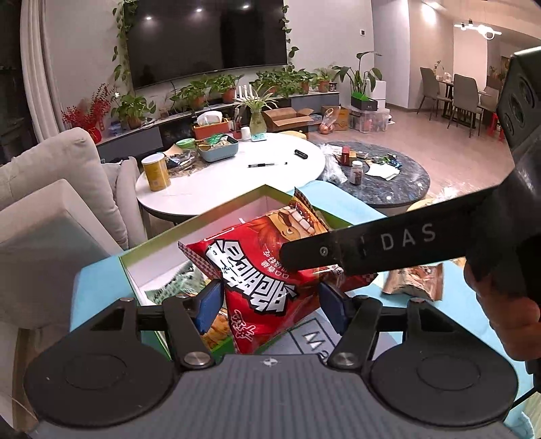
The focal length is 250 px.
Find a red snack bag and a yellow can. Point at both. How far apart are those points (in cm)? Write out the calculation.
Red snack bag: pixel (267, 299), depth ≈ 14.2 cm
Yellow can: pixel (155, 166), depth ≈ 78.5 cm
Gap in the image plane ≈ 46.2 cm
Depth gap = 78.5 - 14.2 = 64.3 cm
Straight-line distance = √(gap in the image plane² + depth gap²) = √(46.2² + 64.3²) = 79.2 cm
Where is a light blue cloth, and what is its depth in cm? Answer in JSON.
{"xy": [102, 282], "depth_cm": 35.8}
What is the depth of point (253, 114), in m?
1.161
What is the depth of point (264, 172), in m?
0.869
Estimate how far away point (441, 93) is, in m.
3.313
